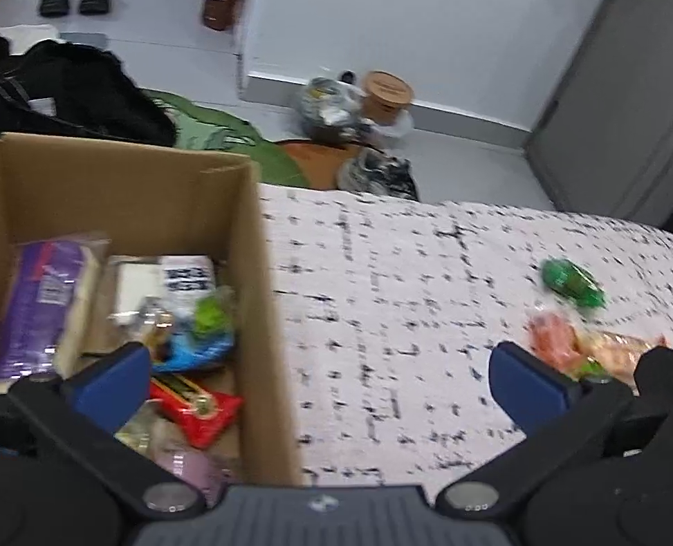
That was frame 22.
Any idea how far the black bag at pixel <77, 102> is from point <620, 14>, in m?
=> 1.391 m
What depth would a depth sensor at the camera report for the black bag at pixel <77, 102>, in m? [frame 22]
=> 0.836 m
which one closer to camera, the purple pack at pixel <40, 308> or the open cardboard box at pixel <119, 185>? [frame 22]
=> the purple pack
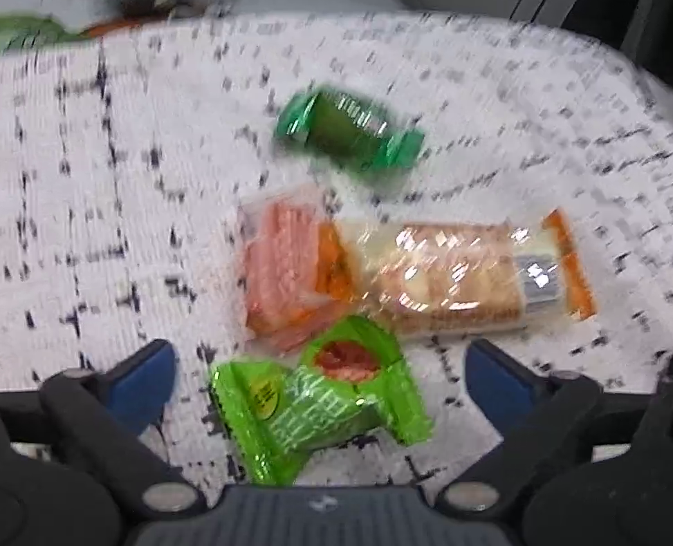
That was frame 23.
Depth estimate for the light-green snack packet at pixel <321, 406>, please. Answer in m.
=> 0.142 m
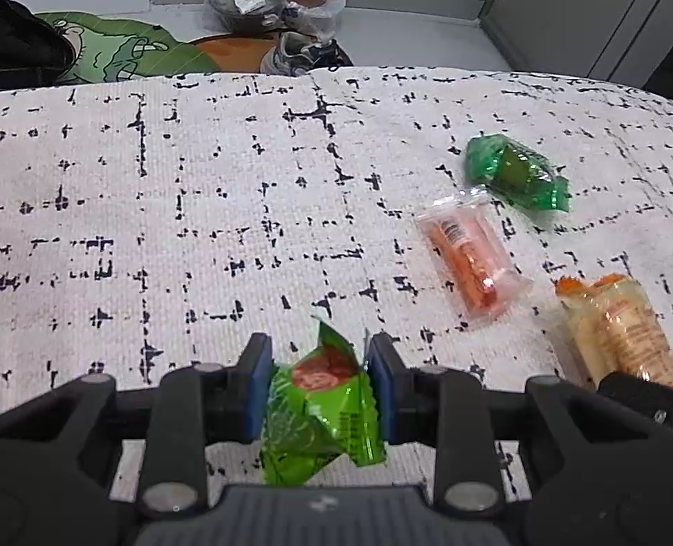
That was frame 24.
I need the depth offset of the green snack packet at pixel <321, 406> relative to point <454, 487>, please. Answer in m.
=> 0.075 m
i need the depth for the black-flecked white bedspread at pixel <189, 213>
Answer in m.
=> 0.238 m
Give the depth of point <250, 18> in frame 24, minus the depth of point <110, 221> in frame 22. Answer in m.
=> 0.722 m
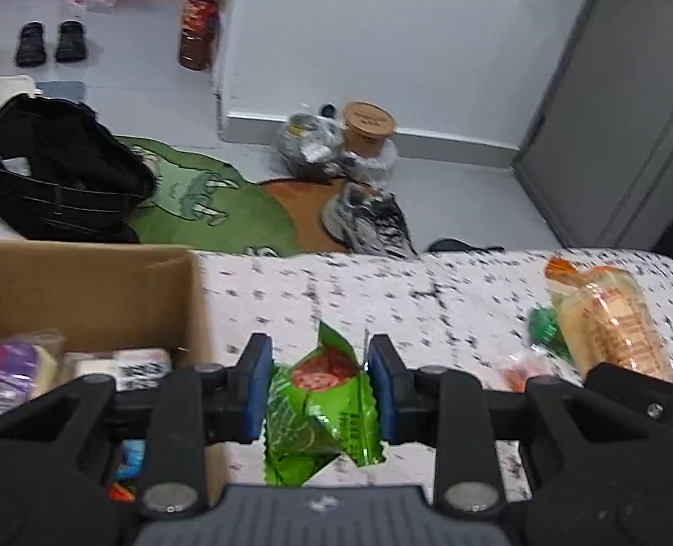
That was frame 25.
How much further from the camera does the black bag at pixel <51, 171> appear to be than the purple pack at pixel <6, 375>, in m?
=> 0.579 m
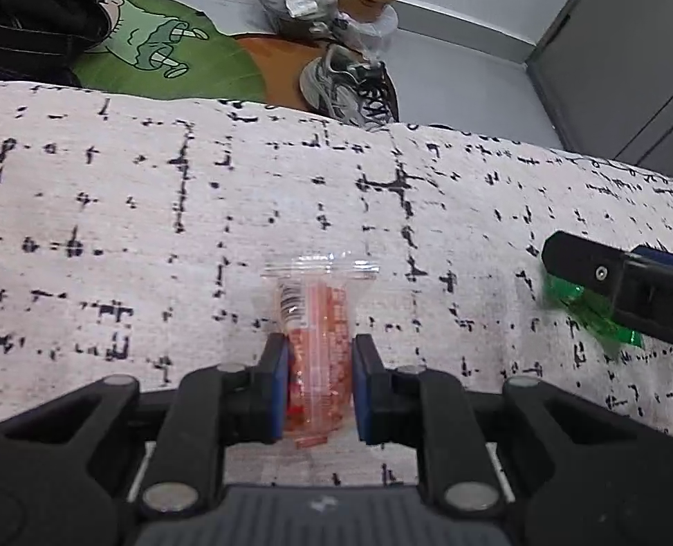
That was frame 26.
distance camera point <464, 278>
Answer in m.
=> 0.231 m
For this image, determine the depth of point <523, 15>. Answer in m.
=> 1.199 m
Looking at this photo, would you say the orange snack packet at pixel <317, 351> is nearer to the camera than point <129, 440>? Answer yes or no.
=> no
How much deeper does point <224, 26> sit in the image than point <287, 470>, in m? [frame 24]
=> 0.900 m
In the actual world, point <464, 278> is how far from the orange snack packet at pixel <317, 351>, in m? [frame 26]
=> 0.101 m
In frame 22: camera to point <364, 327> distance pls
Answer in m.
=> 0.359 m
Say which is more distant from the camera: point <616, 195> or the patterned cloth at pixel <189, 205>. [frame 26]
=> point <616, 195>
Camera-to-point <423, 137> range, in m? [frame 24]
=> 0.296 m
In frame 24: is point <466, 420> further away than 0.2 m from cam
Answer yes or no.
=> no
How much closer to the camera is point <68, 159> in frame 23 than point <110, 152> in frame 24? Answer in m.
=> 0.051 m
